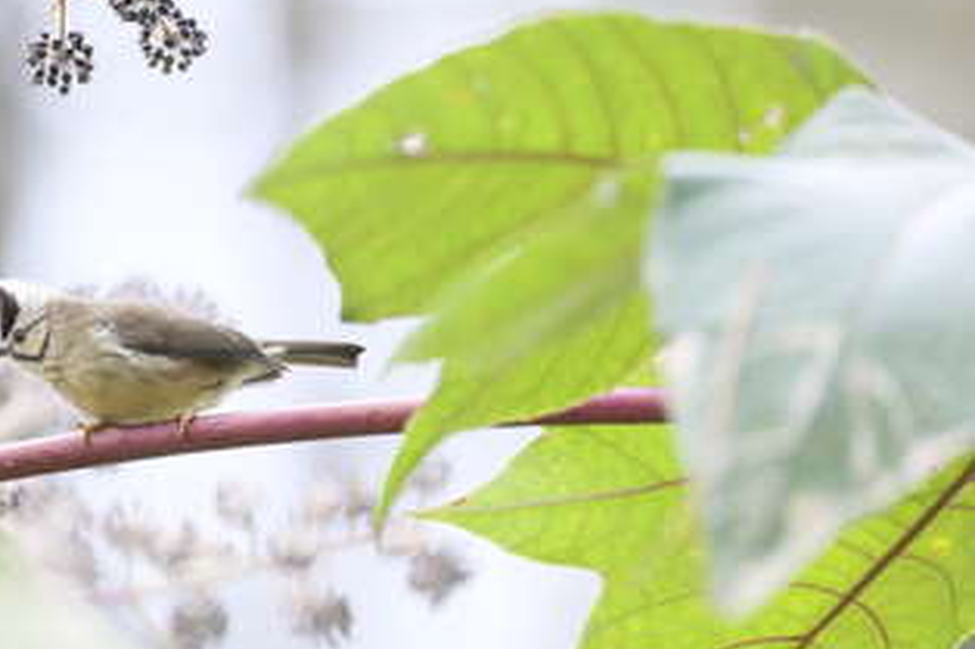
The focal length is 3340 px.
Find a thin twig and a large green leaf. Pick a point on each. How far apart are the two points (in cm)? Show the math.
Thin twig: at (212, 439), depth ≈ 95.6 cm
Large green leaf: at (529, 194), depth ≈ 89.1 cm
Offset in the image plane ≈ 10.7 cm
Depth offset = 95.6 − 89.1 = 6.5 cm
Distance = √(offset in the image plane² + depth offset²) = √(10.7² + 6.5²) = 12.5 cm
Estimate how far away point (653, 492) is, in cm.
103.7
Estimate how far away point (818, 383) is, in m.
0.710
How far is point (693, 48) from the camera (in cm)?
88.7
